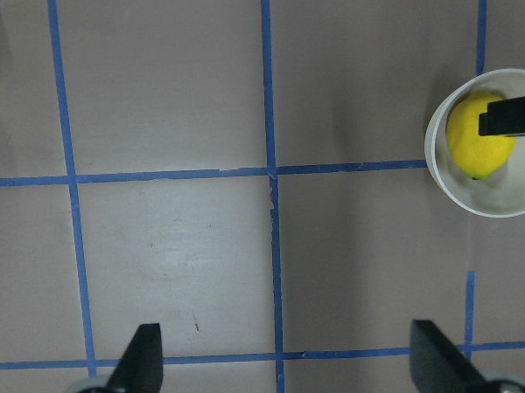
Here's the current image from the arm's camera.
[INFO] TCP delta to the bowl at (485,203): 9.4 inches to the right, 0.2 inches up and 11.2 inches forward
